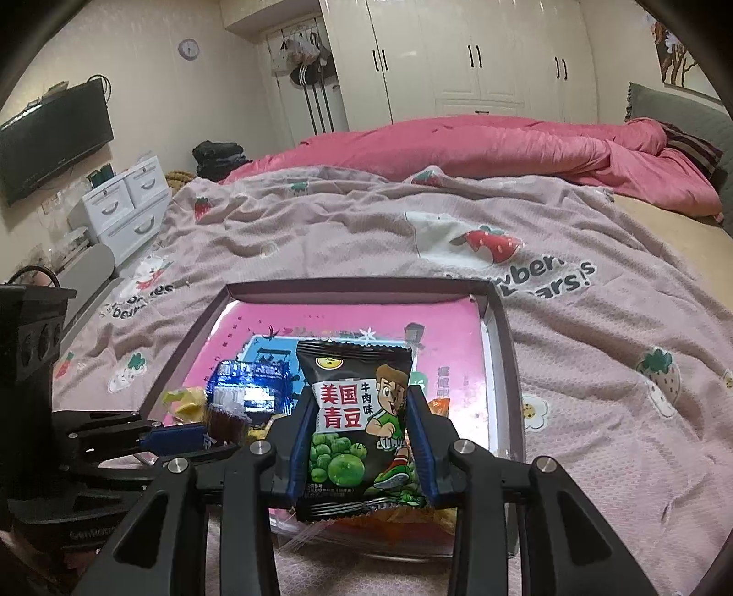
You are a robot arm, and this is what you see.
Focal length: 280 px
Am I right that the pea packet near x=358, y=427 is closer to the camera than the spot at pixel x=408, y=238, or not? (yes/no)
yes
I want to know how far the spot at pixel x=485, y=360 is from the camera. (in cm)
about 21.0 cm
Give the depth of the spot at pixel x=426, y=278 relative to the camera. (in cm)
about 26.3 cm
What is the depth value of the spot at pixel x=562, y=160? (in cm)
about 50.7 cm
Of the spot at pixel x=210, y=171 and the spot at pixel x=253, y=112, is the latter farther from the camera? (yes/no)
yes
